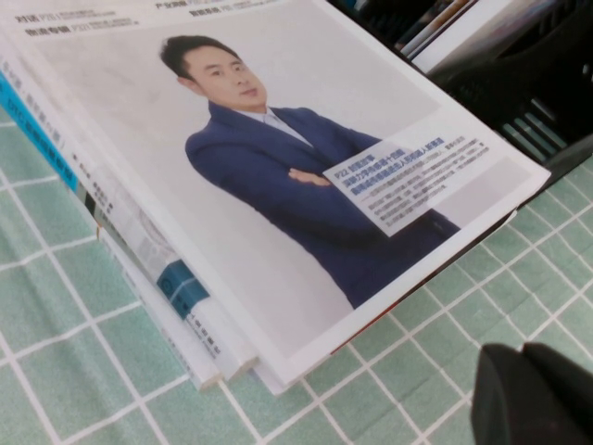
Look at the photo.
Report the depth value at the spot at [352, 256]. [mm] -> 257
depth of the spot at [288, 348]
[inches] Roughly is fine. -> 9
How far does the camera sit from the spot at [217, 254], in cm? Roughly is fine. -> 24
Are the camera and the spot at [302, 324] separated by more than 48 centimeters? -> No
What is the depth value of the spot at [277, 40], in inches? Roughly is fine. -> 13
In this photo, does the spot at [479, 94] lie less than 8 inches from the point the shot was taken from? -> No
